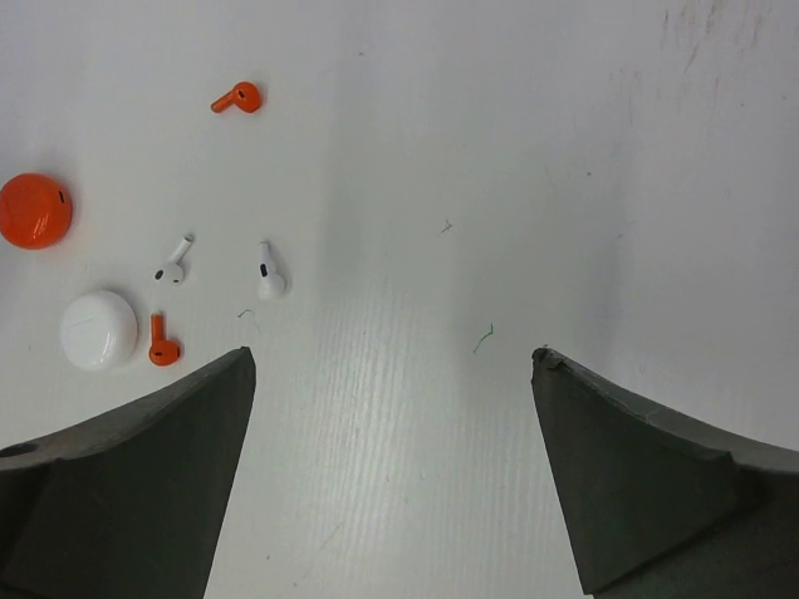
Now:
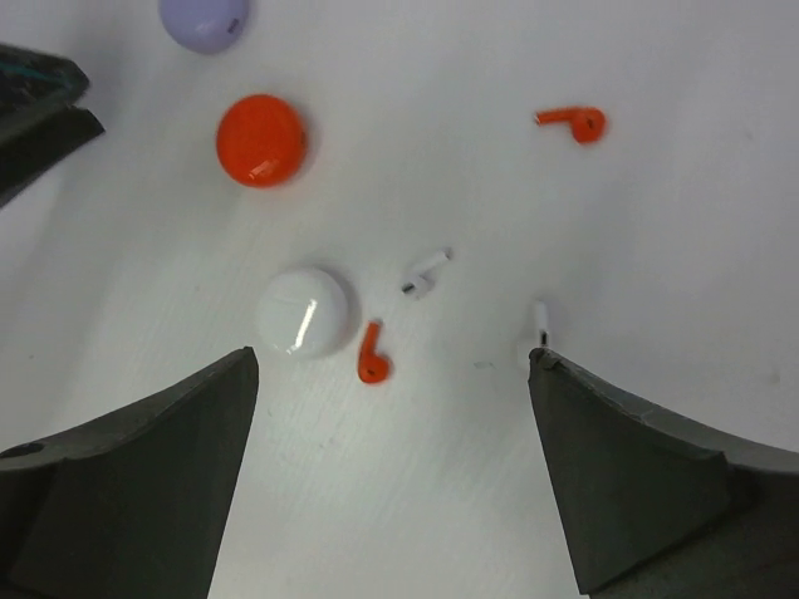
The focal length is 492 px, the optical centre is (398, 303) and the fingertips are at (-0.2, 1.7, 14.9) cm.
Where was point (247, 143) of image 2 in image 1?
[21, 215]
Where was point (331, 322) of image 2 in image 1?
[119, 325]
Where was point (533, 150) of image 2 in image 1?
[221, 133]
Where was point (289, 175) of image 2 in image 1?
[63, 231]
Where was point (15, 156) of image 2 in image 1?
out of view
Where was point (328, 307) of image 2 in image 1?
[113, 314]
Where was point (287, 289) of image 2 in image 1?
[76, 314]
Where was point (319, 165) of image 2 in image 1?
[85, 214]
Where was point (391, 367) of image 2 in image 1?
[181, 345]
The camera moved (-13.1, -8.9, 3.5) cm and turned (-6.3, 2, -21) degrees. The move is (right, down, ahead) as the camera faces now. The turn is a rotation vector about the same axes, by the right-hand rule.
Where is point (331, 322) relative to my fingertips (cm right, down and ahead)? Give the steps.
Same point in image 1: (119, 325)
Lens distortion: small
With the camera's turn undone = (119, 325) rotated by (6.3, -2, 21) degrees = (114, 164)
Shift in x = 114 − 331 = -217 px
Pixels from centre = 114 − 398 = -284 px
Depth = (focal length × move right − pixels from centre × move ahead) / shift = (492 × (-13.1) − (-284) × 3.5) / (-217) = (-6445.2 − (-994)) / (-217) = -5451.2 / (-217) = 25.1 cm
Right of the camera = (x − centre x) × depth / focal length = (331 − 398) × 25.1 / 492 = -3.4 cm
Down from the camera = (y − centre y) × depth / focal length = (322 − 303) × 25.1 / 492 = 1.0 cm
From the fingertips = (right, down, depth) − fingertips = (-3.4, 1.0, 25.1) − (-0.2, 1.7, 14.9) = (-3.2, -0.7, 10.2) cm
Would closing now pinch that exact spot? no
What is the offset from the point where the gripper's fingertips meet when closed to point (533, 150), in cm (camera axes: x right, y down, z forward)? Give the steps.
Same point in image 1: (221, 133)
Lens distortion: small
With the camera's turn undone = (221, 133) rotated by (6.3, -2, 21) degrees = (280, 9)
Shift in x = 280 − 533 = -253 px
Pixels from centre = 280 − 398 = -118 px
Depth = (focal length × move right − pixels from centre × move ahead) / shift = (492 × (-13.1) − (-118) × 3.5) / (-253) = (-6445.2 − (-413)) / (-253) = -6032.2 / (-253) = 23.8 cm
Right of the camera = (x − centre x) × depth / focal length = (533 − 398) × 23.8 / 492 = 6.5 cm
Down from the camera = (y − centre y) × depth / focal length = (150 − 303) × 23.8 / 492 = -7.4 cm
From the fingertips = (right, down, depth) − fingertips = (6.5, -7.4, 23.8) − (-0.2, 1.7, 14.9) = (6.7, -9.1, 8.9) cm
Would closing now pinch that exact spot? no
